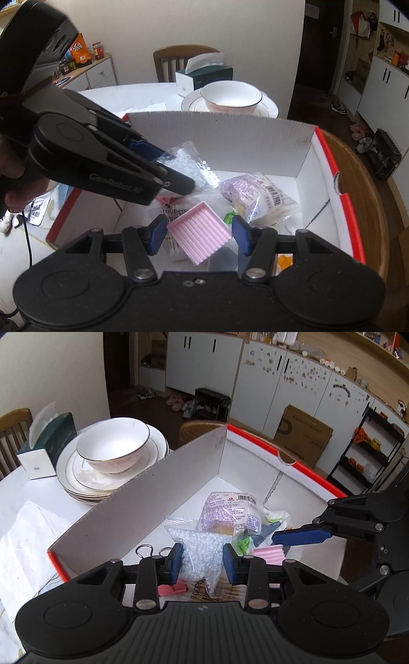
Operator: the camera and the surface at (x=208, y=126) less than 60 cm apart?
(A) Yes (B) No
Robot: A
Operator: What depth would a depth sensor at the camera report for the wooden chair @ (x=179, y=57)?
(A) 292.2 cm (B) 107.8 cm (C) 177.4 cm
Robot: B
Operator: Let me check the distance from the pink ribbed tray @ (x=201, y=233) to the wooden chair @ (x=179, y=57).
(A) 63.0 cm (B) 124.5 cm (C) 16.2 cm (D) 31.9 cm
Robot: B
Operator: If you stretched a string from the surface at (x=81, y=211) straight to the surface at (x=79, y=201), how long would it be in centimetres?
Robot: 1.3 cm
Operator: Distance from the surface at (x=136, y=109) to the surface at (x=208, y=126)?
(A) 31.7 cm (B) 53.7 cm (C) 11.1 cm (D) 18.7 cm
Robot: A
Operator: Which is farther from the spot the photo was taken from, the surface at (x=245, y=167) or the pink ribbed tray @ (x=201, y=233)?
(A) the pink ribbed tray @ (x=201, y=233) (B) the surface at (x=245, y=167)
Robot: B
Operator: Is the surface at (x=136, y=109) more distant from the camera than 62 cm?
(A) No (B) Yes
Robot: A
